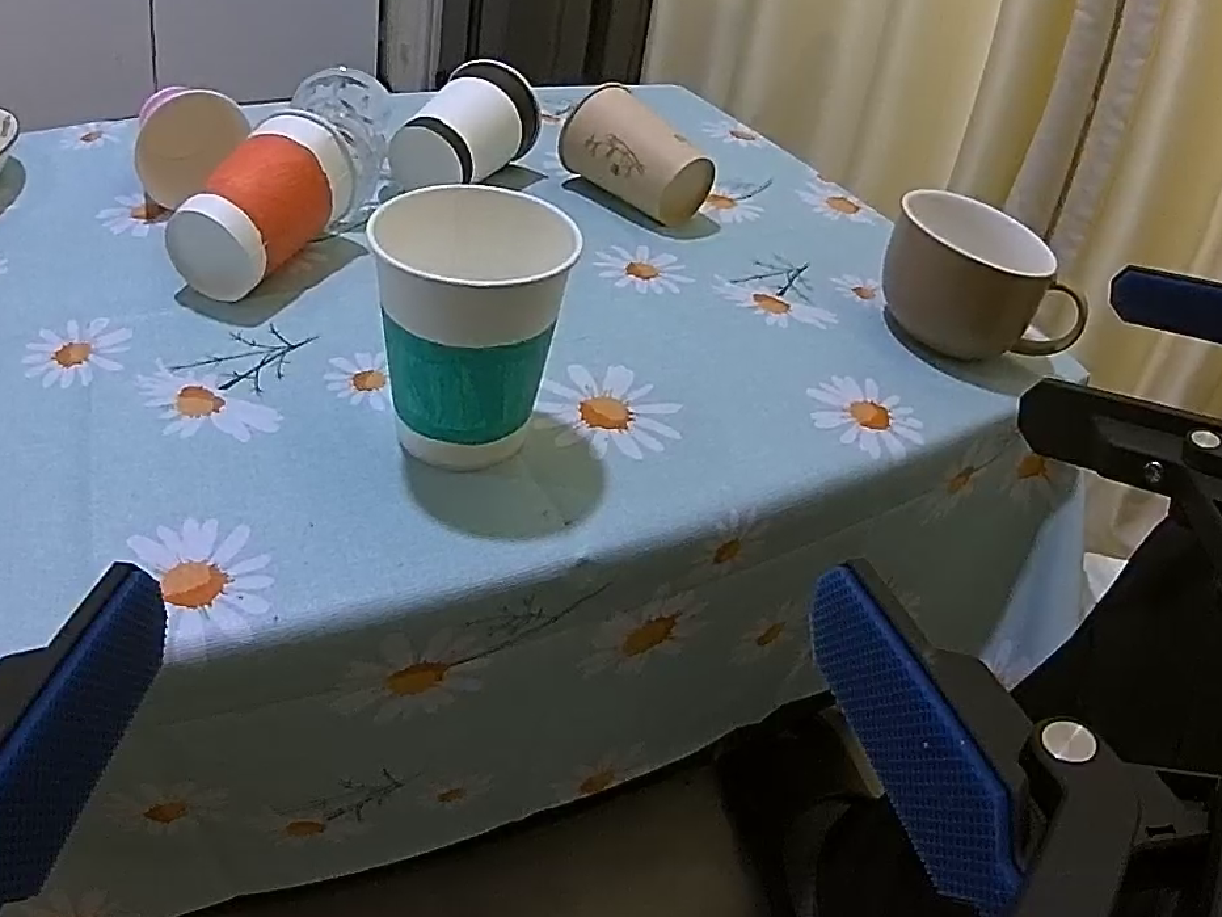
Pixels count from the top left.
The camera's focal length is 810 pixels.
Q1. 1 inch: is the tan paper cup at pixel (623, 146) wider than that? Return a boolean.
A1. True

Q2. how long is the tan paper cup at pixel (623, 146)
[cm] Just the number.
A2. 10.3

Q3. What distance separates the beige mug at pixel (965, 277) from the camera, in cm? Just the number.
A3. 37.0

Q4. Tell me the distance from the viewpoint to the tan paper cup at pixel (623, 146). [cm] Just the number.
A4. 49.3

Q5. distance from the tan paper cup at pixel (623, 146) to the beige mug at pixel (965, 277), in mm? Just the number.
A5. 223

